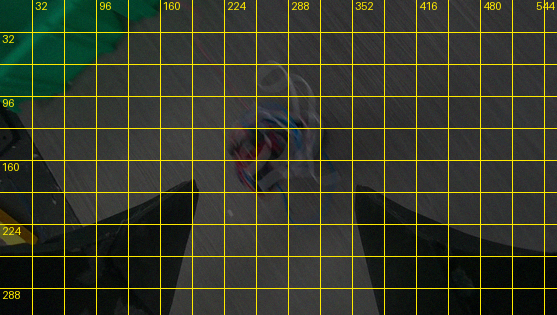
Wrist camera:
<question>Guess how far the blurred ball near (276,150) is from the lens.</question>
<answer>24.2 centimeters.</answer>
